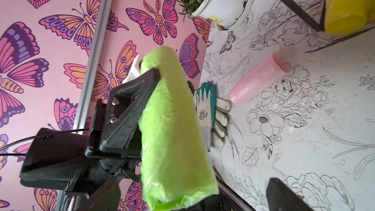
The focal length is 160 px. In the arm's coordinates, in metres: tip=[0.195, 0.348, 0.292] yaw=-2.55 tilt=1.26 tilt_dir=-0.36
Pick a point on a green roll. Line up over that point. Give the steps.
Green roll: at (175, 129)
Going straight down, the gripper lands at: (374, 183)
Offset right in the image ~ -0.017 m
Offset up in the image ~ 0.036 m
Image right, in the arm's axes = (cos(yaw), sin(yaw)) = (cos(-2.55), sin(-2.55)) = (-0.830, -0.558)
Image up, in the arm's axes = (-sin(yaw), cos(yaw)) = (0.558, -0.830)
Move = offset right * image right + offset up * image up = -0.017 * (-0.830, -0.558) + 0.036 * (0.558, -0.830) = (0.034, -0.020) m
Goal = tip + move = (0.195, 0.348) + (0.034, -0.020) = (0.229, 0.328) m
Distance to move = sqrt(0.034**2 + (-0.020)**2) = 0.039 m
Already lined up (within 0.02 m)? 0.039 >= 0.02, so no
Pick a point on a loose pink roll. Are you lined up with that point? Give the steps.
Loose pink roll: at (258, 82)
Going straight down, the gripper lands at: (374, 183)
Offset right in the image ~ -0.116 m
Offset up in the image ~ 0.188 m
Image right, in the arm's axes = (cos(yaw), sin(yaw)) = (cos(-2.55), sin(-2.55)) = (-0.830, -0.558)
Image up, in the arm's axes = (-sin(yaw), cos(yaw)) = (0.558, -0.830)
Move = offset right * image right + offset up * image up = -0.116 * (-0.830, -0.558) + 0.188 * (0.558, -0.830) = (0.201, -0.091) m
Goal = tip + move = (0.195, 0.348) + (0.201, -0.091) = (0.396, 0.257) m
Distance to move = sqrt(0.201**2 + (-0.091)**2) = 0.221 m
Lined up (within 0.02 m)? 0.221 >= 0.02, so no
